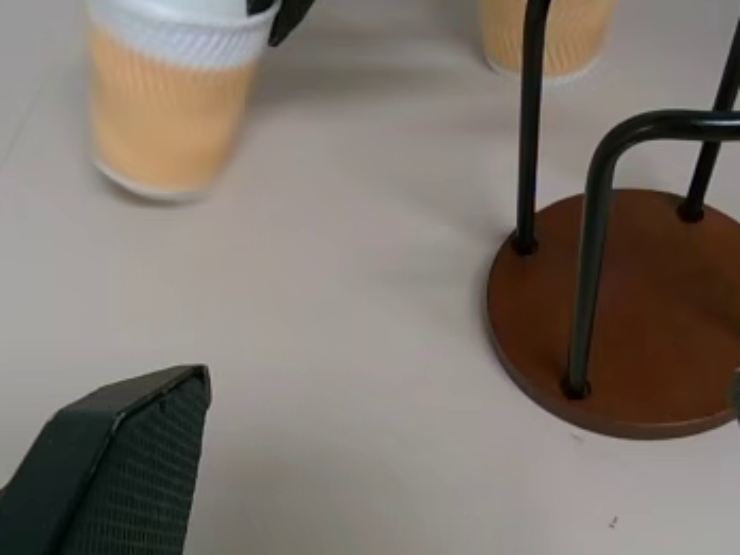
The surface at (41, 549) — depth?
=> About 0.061 meters.
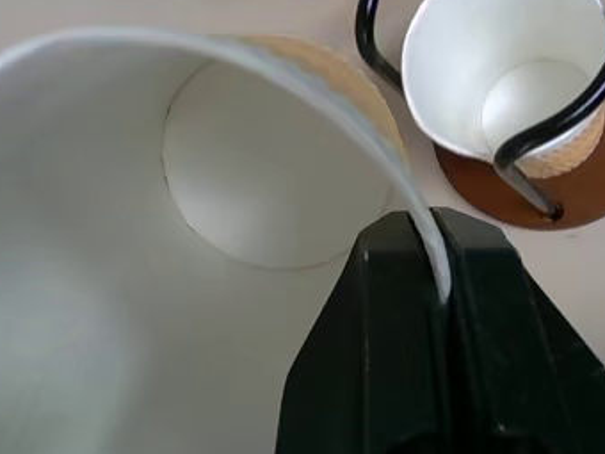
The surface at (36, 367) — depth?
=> About 0.104 meters.
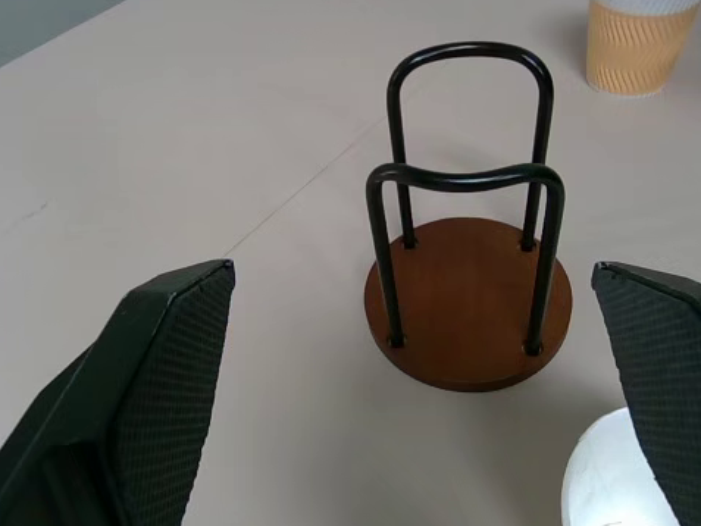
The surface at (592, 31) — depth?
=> About 0.367 meters.
